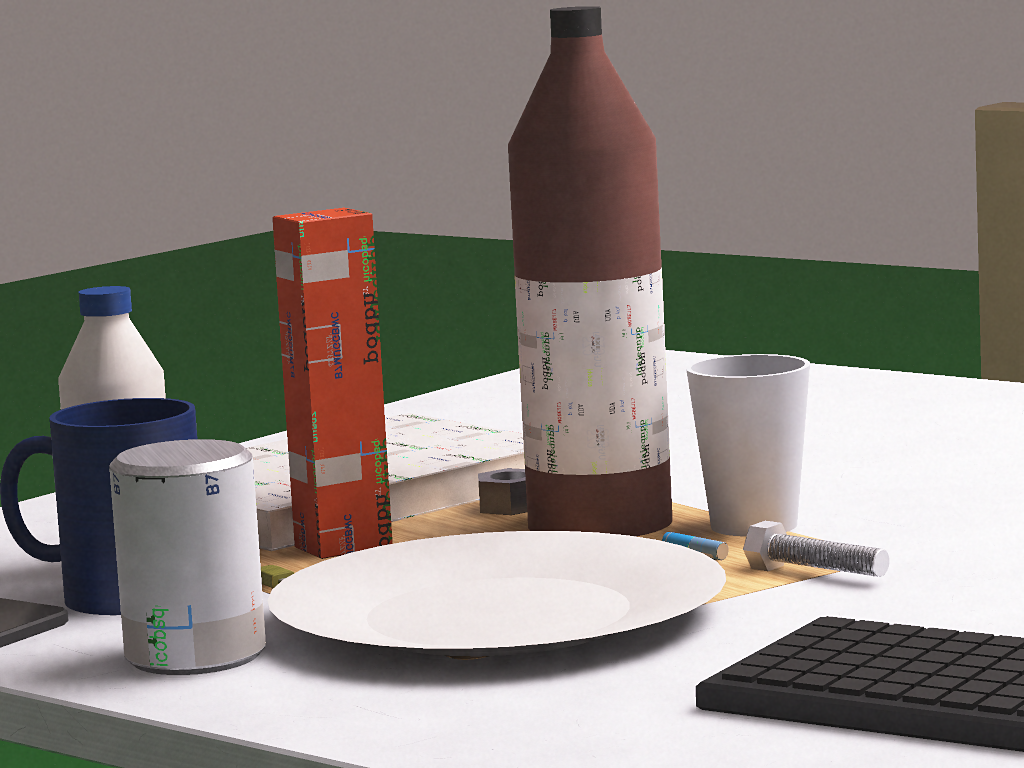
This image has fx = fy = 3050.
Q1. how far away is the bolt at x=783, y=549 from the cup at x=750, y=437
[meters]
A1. distance from the cup at x=750, y=437 to the bolt at x=783, y=549 is roughly 0.10 meters

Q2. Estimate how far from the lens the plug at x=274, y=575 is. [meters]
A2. The camera sees the plug at x=274, y=575 at a depth of 1.73 meters.

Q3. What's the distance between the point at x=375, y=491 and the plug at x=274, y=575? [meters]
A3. The vector from the point at x=375, y=491 to the plug at x=274, y=575 has a length of 0.10 meters.

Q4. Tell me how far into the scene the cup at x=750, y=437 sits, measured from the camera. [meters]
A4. The distance from the camera to the cup at x=750, y=437 comes out to 1.78 meters.

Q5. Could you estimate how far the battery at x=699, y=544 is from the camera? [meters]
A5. Relative to the camera, the battery at x=699, y=544 sits at a depth of 1.75 meters.

